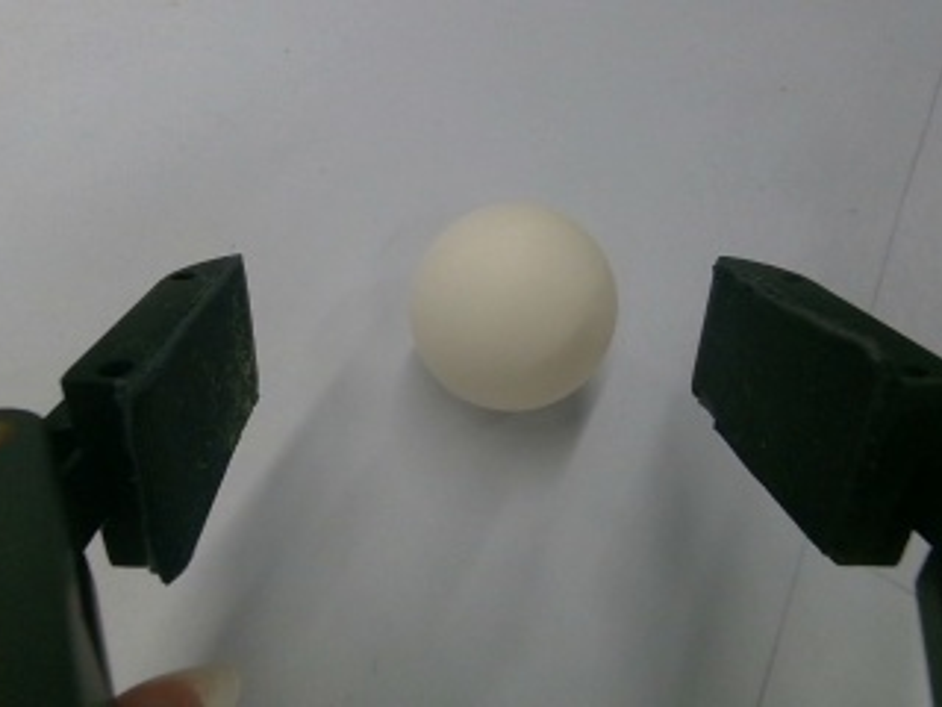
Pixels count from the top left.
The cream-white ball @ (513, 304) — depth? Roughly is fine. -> roughly 11 cm
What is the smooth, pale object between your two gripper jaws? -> It is a plain cream-white ball.
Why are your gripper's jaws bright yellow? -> They aren't yellow; they're dark, nearly black.
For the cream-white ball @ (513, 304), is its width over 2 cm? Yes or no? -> yes
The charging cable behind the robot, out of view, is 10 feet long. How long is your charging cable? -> 10 feet.
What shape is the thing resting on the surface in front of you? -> Round, like a sphere.
